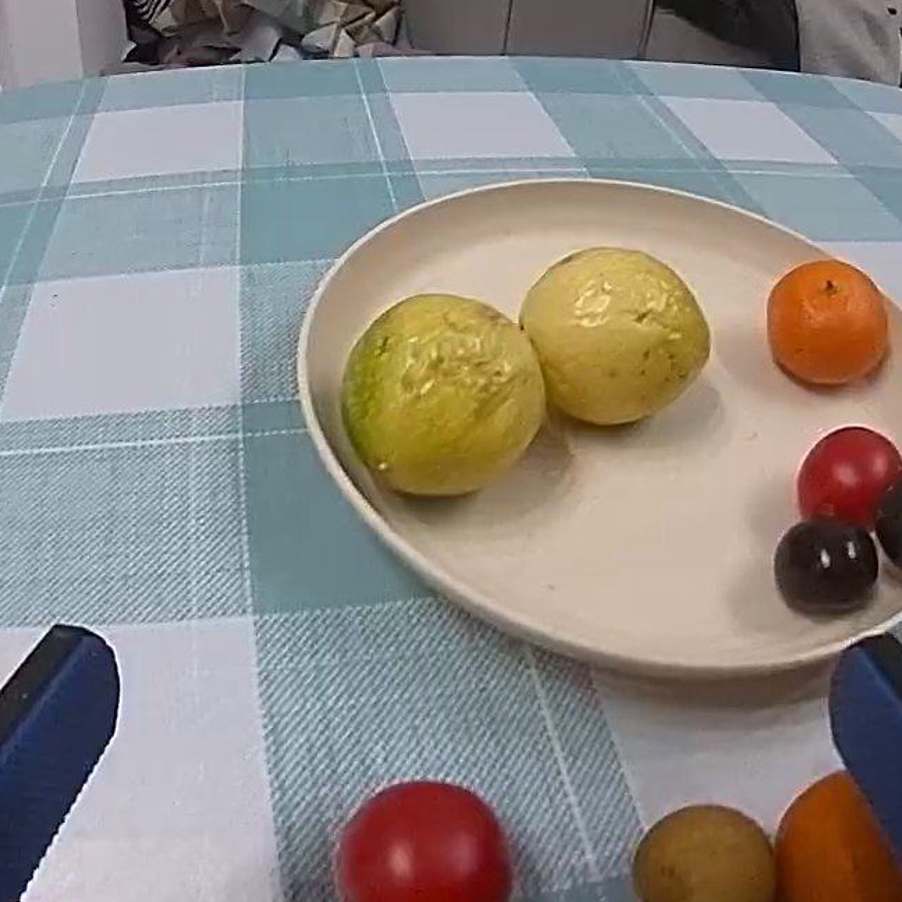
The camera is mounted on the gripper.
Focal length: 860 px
Is the small dark purple round fruit at <824, 560> less likely than the large green-yellow bumpy fruit at <437, 384> to fit entirely within the robot hand?
No.
Which one would leave less free room on a small plate if set down on it, the large green-yellow bumpy fruit at <437, 384> or the small dark purple round fruit at <824, 560>?
The large green-yellow bumpy fruit.
If a divider is placed between the small dark purple round fruit at <824, 560> and the large green-yellow bumpy fruit at <437, 384>, on which side of it in the image does the small dark purple round fruit at <824, 560> end up, right or left?
Right.
With x growing to the right, is centre_x minus the wide cream round plate at <622, 547>'s x less than zero?
Yes.
Once the photo is flipped top to bottom, which side of the frame holds the wide cream round plate at <622, 547>, right or left?
Right.
If you widened the canvas to add room next to the large green-yellow bumpy fruit at <437, 384> on the side away from the small dark purple round fruit at <824, 560>, which edge would you extend, right or left?
Left.
